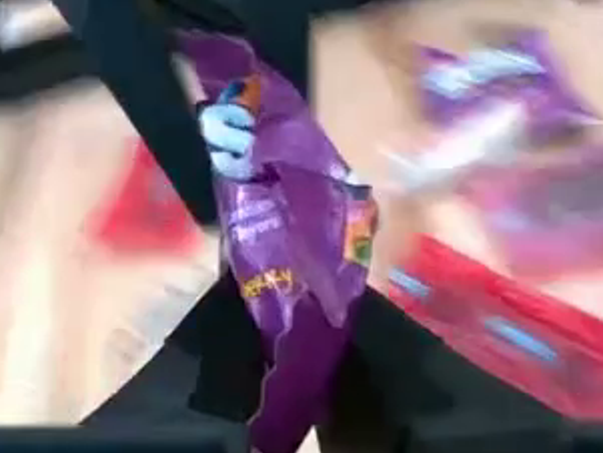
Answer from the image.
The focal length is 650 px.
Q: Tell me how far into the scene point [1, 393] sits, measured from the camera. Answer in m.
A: Roughly 0.303 m from the viewpoint.
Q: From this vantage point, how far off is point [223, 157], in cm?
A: Roughly 8.3 cm from the viewpoint.
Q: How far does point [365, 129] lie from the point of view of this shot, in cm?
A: Approximately 37.7 cm.
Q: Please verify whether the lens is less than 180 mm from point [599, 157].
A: no
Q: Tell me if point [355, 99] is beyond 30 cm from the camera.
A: yes
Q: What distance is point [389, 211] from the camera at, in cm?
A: Estimated at 33.3 cm.
